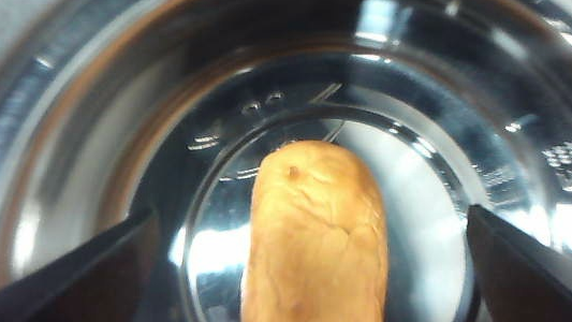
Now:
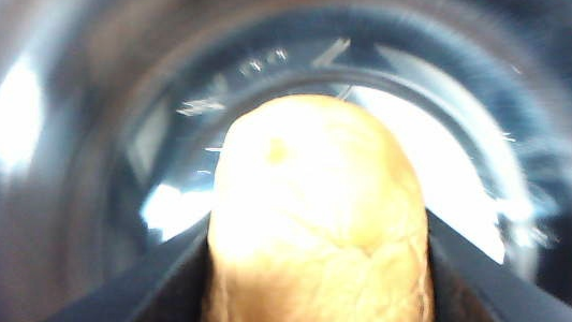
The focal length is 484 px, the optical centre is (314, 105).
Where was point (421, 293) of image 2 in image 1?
moved
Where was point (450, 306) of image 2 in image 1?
on the gripper
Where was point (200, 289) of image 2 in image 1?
on the gripper
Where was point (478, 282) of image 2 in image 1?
on the gripper
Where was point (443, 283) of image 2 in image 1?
on the gripper
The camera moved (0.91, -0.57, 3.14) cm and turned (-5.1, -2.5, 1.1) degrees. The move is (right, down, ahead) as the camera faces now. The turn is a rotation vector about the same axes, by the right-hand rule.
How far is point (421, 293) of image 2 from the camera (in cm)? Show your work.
In image 1: it moved, so can't triangulate
Estimated depth ≈ 9.6 cm
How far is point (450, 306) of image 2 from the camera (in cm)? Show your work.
In image 1: it moves with the camera, so can't triangulate
Estimated depth ≈ 9.4 cm
